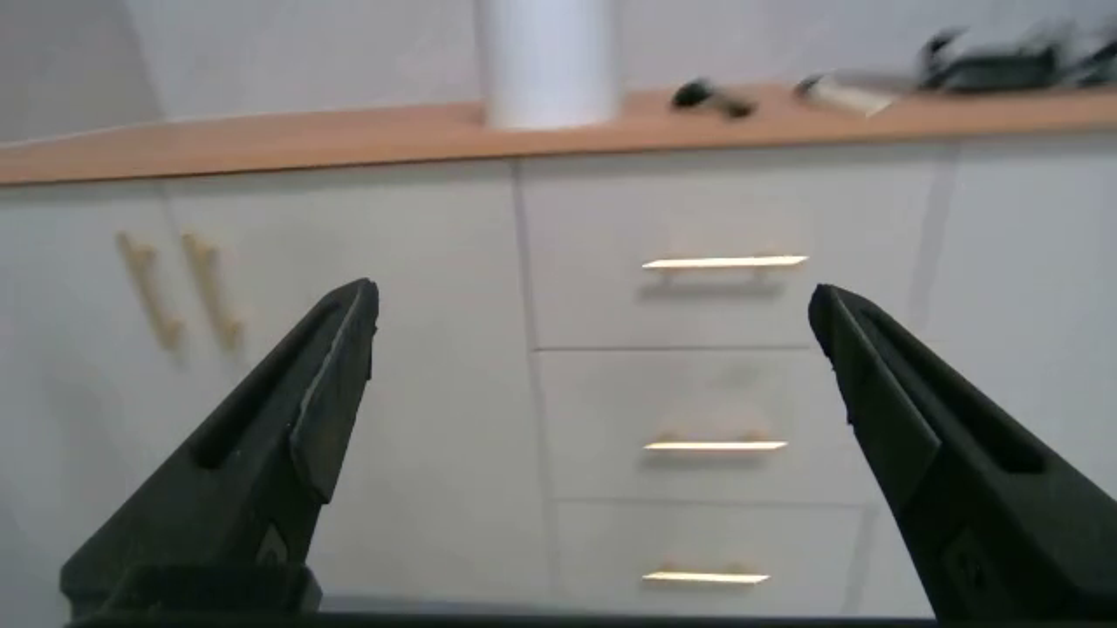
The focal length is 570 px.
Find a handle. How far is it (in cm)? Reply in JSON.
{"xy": [137, 253], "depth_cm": 64.9}
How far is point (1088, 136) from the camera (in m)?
0.531
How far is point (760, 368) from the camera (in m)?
0.665
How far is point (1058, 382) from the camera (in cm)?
65.0
